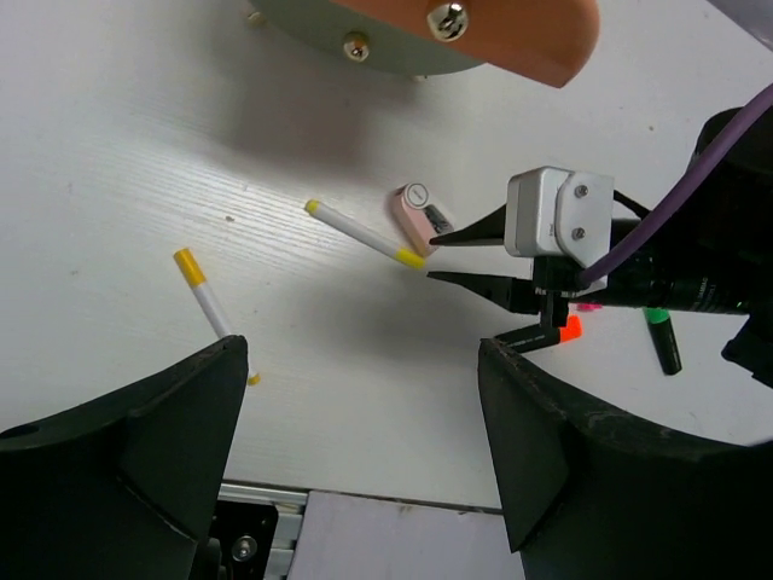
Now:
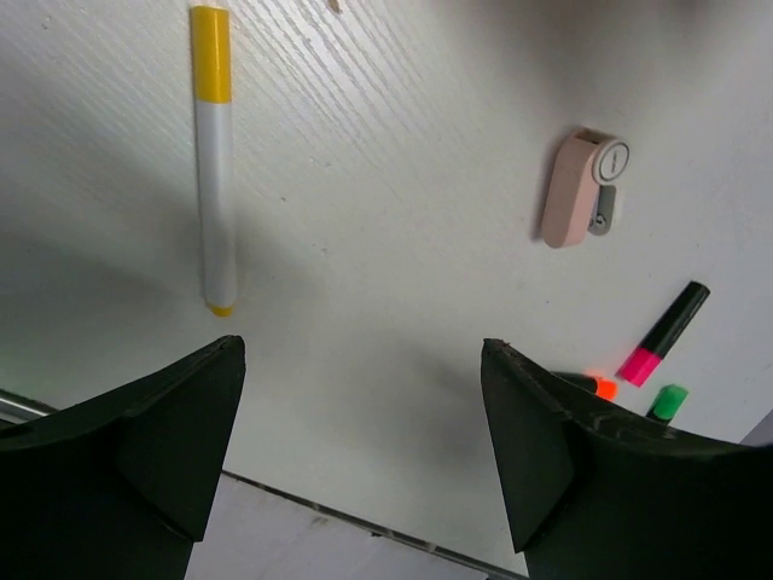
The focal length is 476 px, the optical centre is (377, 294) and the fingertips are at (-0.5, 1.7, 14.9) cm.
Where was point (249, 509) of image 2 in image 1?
[346, 513]
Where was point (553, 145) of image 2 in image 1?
[387, 207]
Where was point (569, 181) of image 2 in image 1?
[405, 218]
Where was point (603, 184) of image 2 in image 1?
[422, 207]
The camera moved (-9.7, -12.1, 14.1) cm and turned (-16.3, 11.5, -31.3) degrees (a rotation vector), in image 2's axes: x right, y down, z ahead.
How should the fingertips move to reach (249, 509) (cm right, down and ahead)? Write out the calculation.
Match in image 1: (346, 513)
Lens distortion: small
Without the rotation = (346, 513) rotated by (16.3, -11.5, 31.3) degrees = (185, 306)
Parallax in y = 306 - 509 = -203 px
Pixels from centre = 306 - 294 = 12 px
Depth = (focal length * move down - pixels from centre * move ahead) / parallax = (476 * (-12.1) - 12 * 14.1) / (-203) = (-5759.6 - 169.2) / (-203) = -5928.8 / (-203) = 29.2 cm
Right of the camera = (x - centre x) * depth / focal length = (249 - 377) * 29.2 / 476 = -7.9 cm
Down from the camera = (y - centre y) * depth / focal length = (509 - 294) * 29.2 / 476 = 13.2 cm
Offset = (right, down, depth) - fingertips = (-7.9, 13.2, 29.2) - (-0.5, 1.7, 14.9) = (-7.4, 11.5, 14.3) cm
Between the fingers? no
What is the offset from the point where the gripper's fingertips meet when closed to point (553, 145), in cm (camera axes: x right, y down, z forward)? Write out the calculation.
Match in image 1: (387, 207)
Lens distortion: small
Without the rotation = (387, 207) rotated by (16.3, -11.5, 31.3) degrees = (379, 54)
Parallax in x = 379 - 553 = -174 px
Pixels from centre = 379 - 377 = 2 px
Depth = (focal length * move right - pixels from centre * move ahead) / parallax = (476 * (-9.7) - 2 * 14.1) / (-174) = (-4617.2 - 28.2) / (-174) = -4645.4 / (-174) = 26.7 cm
Right of the camera = (x - centre x) * depth / focal length = (553 - 377) * 26.7 / 476 = 9.9 cm
Down from the camera = (y - centre y) * depth / focal length = (145 - 294) * 26.7 / 476 = -8.4 cm
Offset = (right, down, depth) - fingertips = (9.9, -8.4, 26.7) - (-0.5, 1.7, 14.9) = (10.4, -10.1, 11.8) cm
Between the fingers? no
